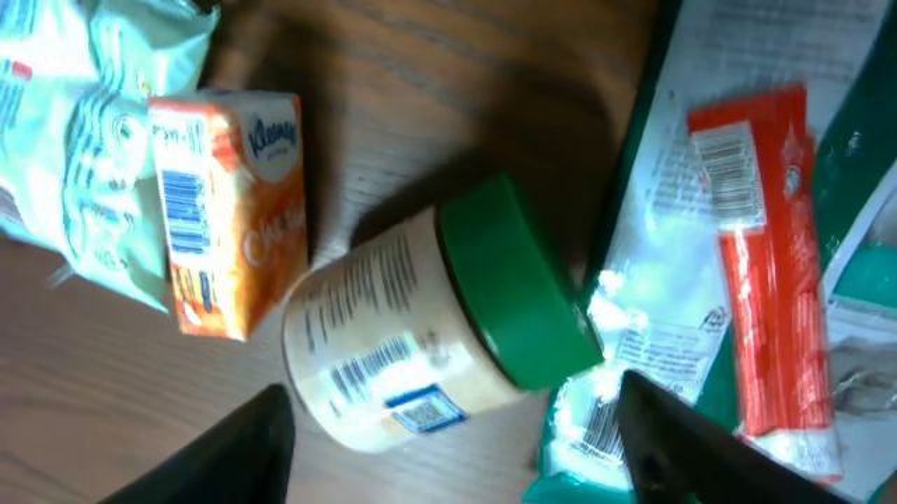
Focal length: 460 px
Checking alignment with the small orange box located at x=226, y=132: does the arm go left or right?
Left
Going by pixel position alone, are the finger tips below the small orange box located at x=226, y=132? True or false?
True
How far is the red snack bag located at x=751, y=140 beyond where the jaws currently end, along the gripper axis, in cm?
~6.4 centimeters
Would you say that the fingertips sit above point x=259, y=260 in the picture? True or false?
False
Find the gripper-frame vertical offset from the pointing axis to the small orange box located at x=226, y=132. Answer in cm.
Up: 5.0 centimeters
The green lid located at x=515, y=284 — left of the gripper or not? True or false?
False
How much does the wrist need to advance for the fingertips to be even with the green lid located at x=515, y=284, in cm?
~2.7 centimeters
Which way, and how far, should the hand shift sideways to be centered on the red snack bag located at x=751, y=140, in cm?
Right: 9.1 centimeters
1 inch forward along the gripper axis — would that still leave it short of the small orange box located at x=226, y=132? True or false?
True
